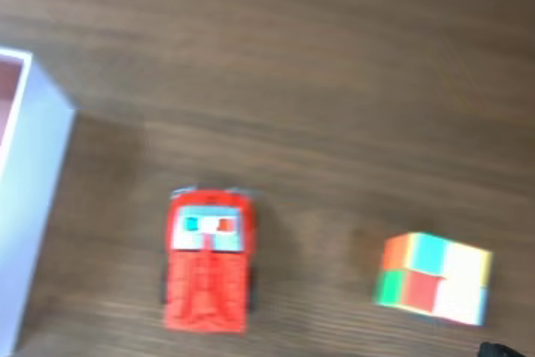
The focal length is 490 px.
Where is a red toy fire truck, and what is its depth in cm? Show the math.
Position in the image: (212, 225)
Edges: (208, 189), (208, 332)
Span in pixels = 332 − 189 = 143 px
Physical span ≈ 8.9 cm
Distance = focal length × physical span ÷ span in pixels = 490 × 8.9 ÷ 143 = 30.5 cm
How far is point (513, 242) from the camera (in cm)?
37.1
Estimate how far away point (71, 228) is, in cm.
36.5
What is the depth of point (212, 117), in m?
0.387
